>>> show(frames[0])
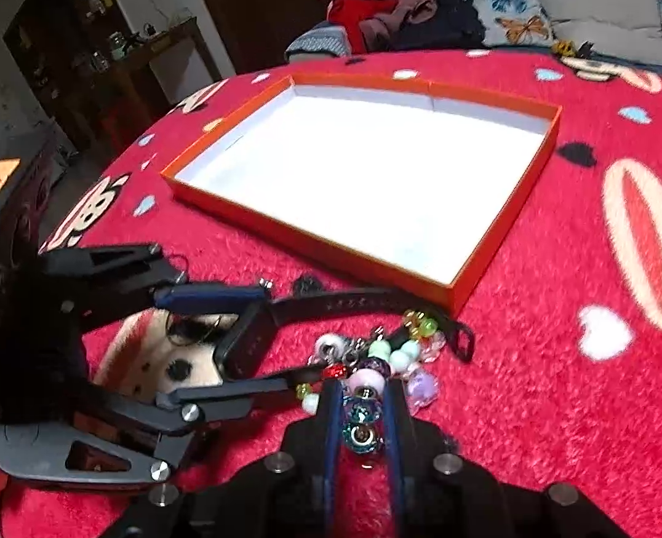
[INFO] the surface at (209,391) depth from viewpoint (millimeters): 144
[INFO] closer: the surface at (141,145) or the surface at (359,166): surface at (359,166)
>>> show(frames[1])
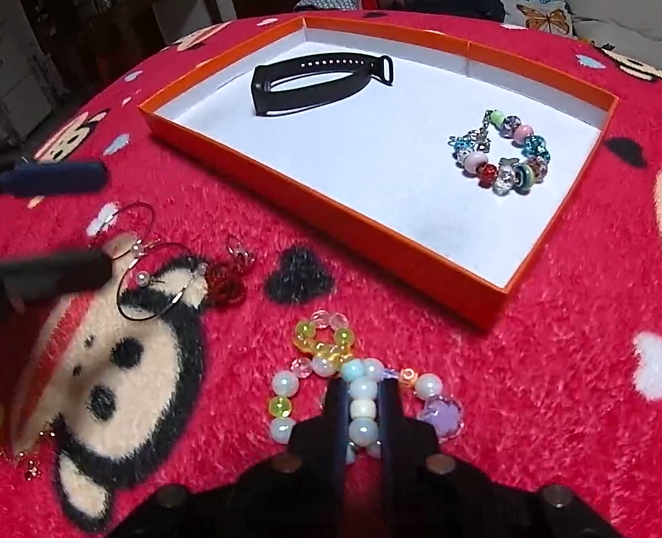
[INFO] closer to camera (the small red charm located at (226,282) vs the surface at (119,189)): small red charm located at (226,282)
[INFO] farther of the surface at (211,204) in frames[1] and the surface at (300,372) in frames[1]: surface at (211,204) in frames[1]
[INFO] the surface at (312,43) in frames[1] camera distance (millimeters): 334
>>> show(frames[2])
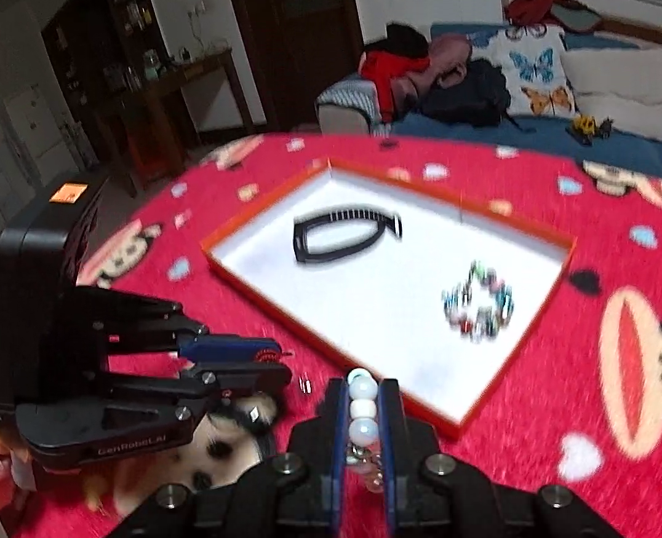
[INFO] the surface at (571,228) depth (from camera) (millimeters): 312
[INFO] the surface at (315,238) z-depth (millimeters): 383
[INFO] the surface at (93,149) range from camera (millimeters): 3915
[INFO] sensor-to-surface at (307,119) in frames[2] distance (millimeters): 2686
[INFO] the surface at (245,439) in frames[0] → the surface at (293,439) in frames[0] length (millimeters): 94
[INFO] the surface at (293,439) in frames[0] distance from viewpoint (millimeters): 89
